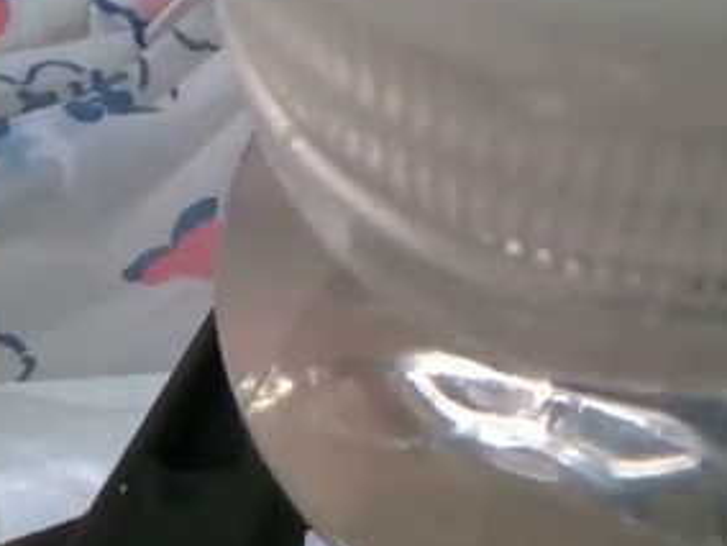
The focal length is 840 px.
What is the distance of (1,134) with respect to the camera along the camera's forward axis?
0.216 m

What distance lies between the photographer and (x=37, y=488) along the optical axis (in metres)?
0.152

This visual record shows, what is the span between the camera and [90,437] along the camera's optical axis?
0.516 feet

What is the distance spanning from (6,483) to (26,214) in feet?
0.264

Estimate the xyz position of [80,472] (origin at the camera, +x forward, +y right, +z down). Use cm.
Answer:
(15.5, -5.0, 3.6)

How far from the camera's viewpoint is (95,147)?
22.7 centimetres

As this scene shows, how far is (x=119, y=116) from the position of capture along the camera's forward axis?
233 mm

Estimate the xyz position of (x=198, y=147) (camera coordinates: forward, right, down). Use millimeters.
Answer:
(234, -44, -35)

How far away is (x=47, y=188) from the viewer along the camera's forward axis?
0.216 m

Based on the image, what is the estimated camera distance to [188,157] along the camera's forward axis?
0.761 feet

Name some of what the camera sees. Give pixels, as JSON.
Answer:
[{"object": "bottle", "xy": [664, 183]}]

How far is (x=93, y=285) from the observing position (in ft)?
0.658
